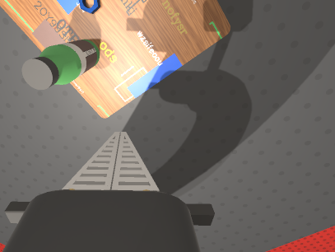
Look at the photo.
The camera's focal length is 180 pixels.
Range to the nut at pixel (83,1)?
22.3 cm
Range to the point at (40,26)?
23.8 cm
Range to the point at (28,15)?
22.9 cm
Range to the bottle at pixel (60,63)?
16.6 cm
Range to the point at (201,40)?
27.6 cm
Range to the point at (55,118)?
32.1 cm
